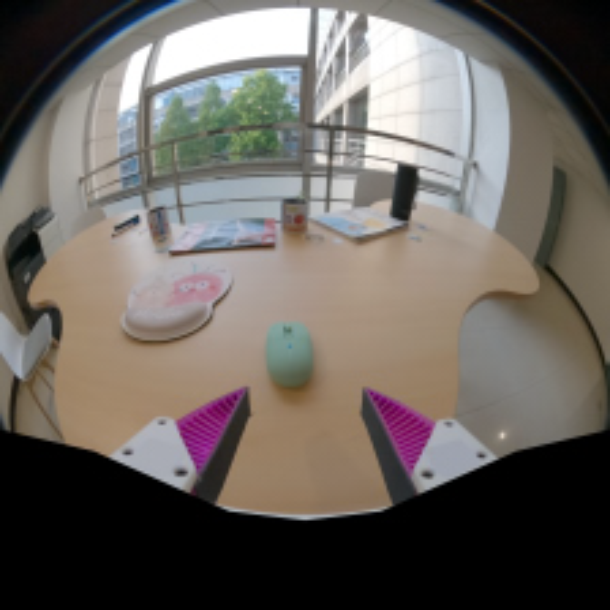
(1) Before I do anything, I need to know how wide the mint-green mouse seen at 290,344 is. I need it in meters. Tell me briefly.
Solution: Just about 0.051 m.
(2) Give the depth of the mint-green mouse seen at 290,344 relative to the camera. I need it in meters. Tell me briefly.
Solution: It's 0.285 m away.
